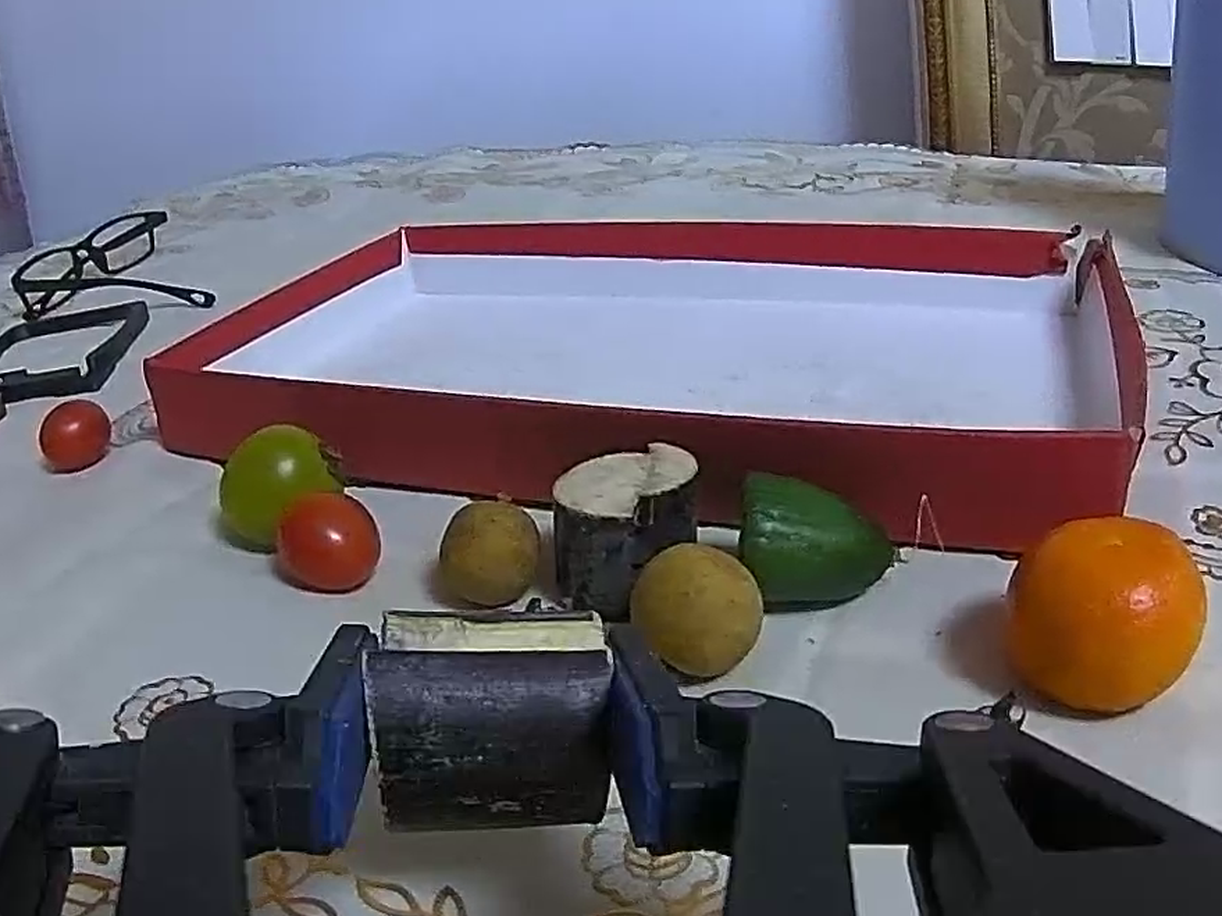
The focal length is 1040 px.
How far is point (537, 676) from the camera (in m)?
0.122
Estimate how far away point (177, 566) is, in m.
0.289
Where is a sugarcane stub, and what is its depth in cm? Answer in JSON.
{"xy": [623, 513], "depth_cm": 23.1}
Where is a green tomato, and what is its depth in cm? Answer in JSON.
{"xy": [273, 478], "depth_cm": 28.2}
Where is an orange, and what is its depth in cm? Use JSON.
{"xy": [1108, 615], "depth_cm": 17.0}
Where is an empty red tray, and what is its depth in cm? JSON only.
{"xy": [638, 434], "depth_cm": 26.5}
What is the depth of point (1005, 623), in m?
0.213
